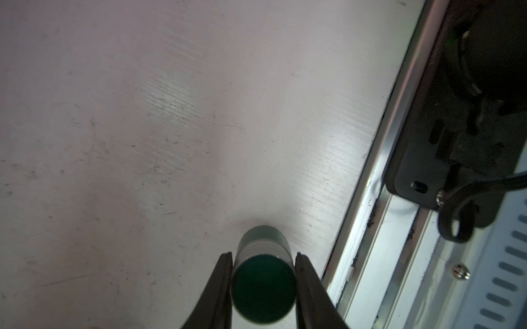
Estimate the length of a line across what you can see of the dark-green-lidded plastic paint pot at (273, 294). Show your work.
Physical size ~ 2.6 cm
Opposite edges: (232, 276), (294, 273)
Size in the image = sqrt((294 - 232)**2 + (276 - 273)**2) = 62 px
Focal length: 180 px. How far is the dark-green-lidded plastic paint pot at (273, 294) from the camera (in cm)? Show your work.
Depth = focal length * physical size / size in the image = 180 * 2.6 / 62 = 7.5 cm
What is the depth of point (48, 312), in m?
0.140
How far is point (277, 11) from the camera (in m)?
0.129
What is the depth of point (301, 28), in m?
0.129
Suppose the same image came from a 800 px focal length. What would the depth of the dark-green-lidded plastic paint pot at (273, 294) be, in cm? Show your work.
Depth = focal length * physical size / size in the image = 800 * 2.6 / 62 = 33.5 cm
